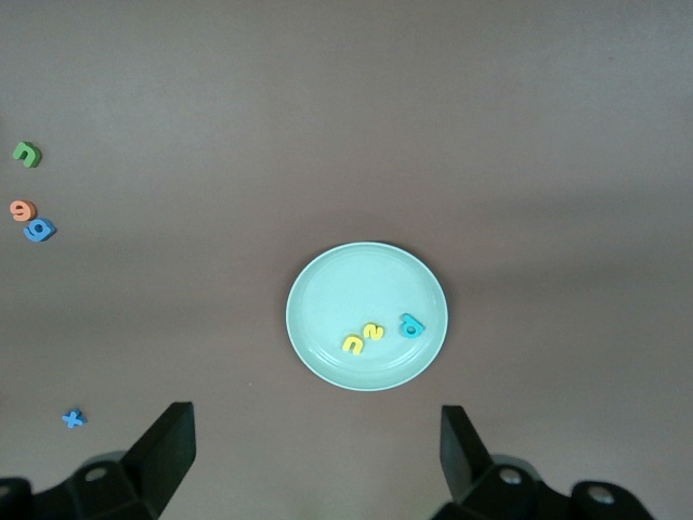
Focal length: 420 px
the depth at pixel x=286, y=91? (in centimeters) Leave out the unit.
46.8
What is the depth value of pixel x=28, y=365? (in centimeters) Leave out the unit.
58.7
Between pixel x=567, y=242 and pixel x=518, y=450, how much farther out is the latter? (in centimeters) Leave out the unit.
8.5
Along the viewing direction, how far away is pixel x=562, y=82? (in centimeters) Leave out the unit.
45.0
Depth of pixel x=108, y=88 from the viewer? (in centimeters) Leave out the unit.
47.7
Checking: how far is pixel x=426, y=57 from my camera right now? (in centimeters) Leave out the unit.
45.1
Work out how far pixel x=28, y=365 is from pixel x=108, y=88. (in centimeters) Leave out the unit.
40.4
